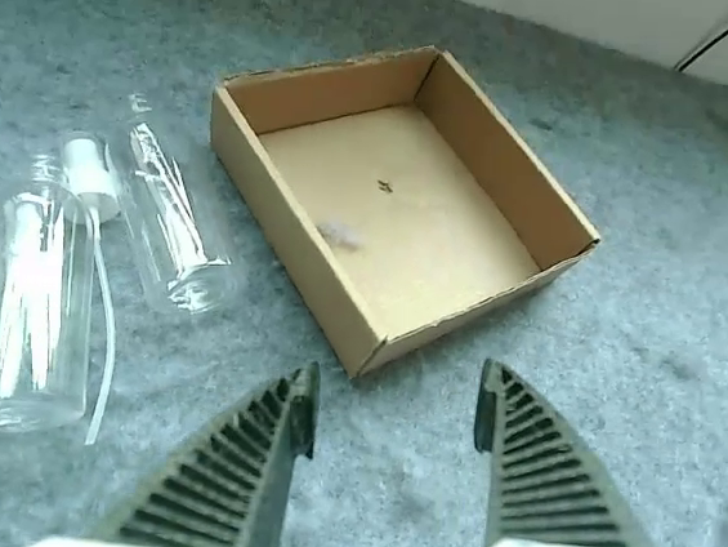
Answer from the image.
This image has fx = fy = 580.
**Check if the spot at (19, 18) is closer to camera than the cardboard box located at (290, 221). Answer yes or no.**
no

**Please tell me the depth of the bottle located at (172, 221) as seen from the camera.**
roughly 11.0 inches

**What's the range from the camera to the spot at (213, 253)?**
roughly 10.9 inches

**need distance the cardboard box located at (290, 221) to the bottle located at (172, 221)**
roughly 2.5 inches

**Which lies at a shorter distance from the camera: the spot at (10, 537) or the spot at (615, 343)?**
the spot at (10, 537)

